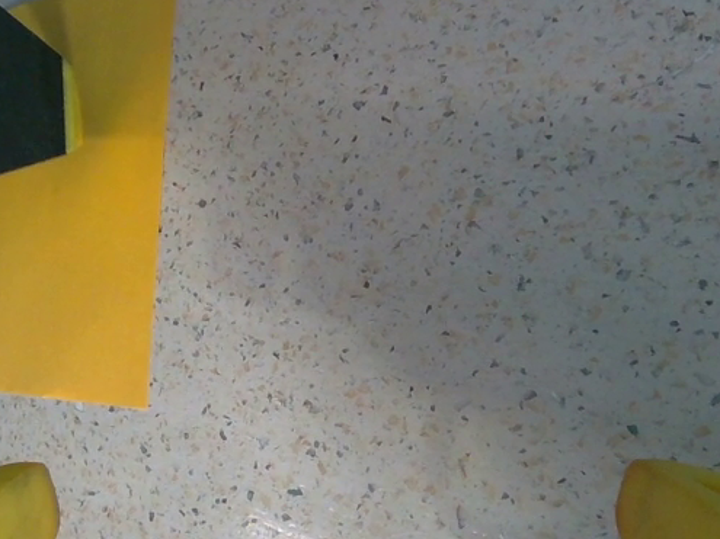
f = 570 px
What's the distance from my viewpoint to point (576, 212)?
about 16.0 cm
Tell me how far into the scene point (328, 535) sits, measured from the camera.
about 17.8 cm
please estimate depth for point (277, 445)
about 19.0 cm
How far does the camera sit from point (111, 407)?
about 22.3 cm
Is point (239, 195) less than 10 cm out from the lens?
no
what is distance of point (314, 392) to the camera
about 18.6 cm
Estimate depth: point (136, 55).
about 24.2 cm
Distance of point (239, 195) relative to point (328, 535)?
about 12.1 cm
